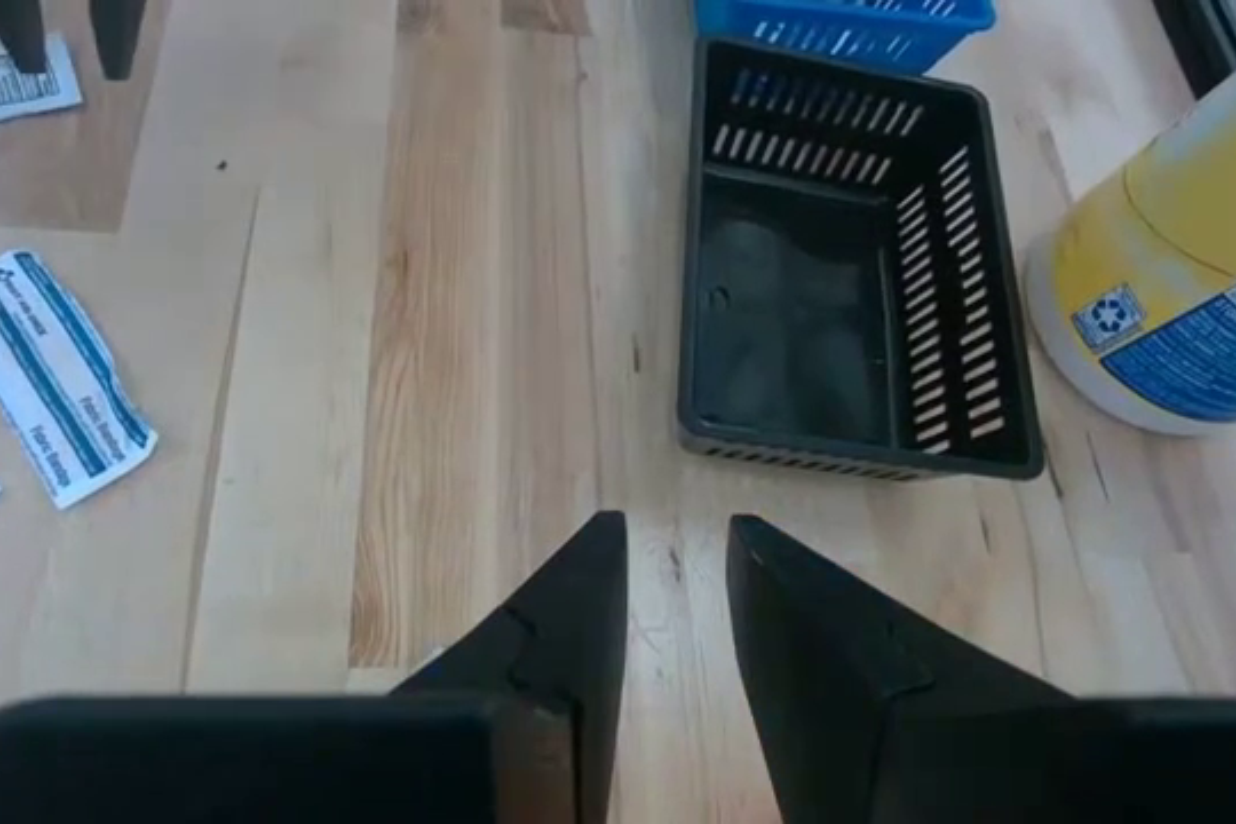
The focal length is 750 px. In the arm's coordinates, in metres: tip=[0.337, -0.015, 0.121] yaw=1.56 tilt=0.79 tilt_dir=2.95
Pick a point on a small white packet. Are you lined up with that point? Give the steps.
Small white packet: pixel (19, 323)
Spot straight below the gripper: (565, 647)
Error right in the image ≈ -0.179 m
Error up in the image ≈ 0.094 m
Image right, in the arm's axes = (cos(yaw), sin(yaw)) = (cos(1.56), sin(1.56)) = (0.011, 1.000)
Image up, in the arm's axes = (-sin(yaw), cos(yaw)) = (-1.000, 0.011)
Move = error right × image right + error up × image up = -0.179 × (0.011, 1.000) + 0.094 × (-1.000, 0.011) = (-0.096, -0.178) m
New position = tip + move = (0.337, -0.015) + (-0.096, -0.178) = (0.241, -0.193) m
Length of the move = √((-0.096)² + (-0.178)²) = 0.202 m
Lined up (within 0.02 m)? 0.202 ≥ 0.02, so no
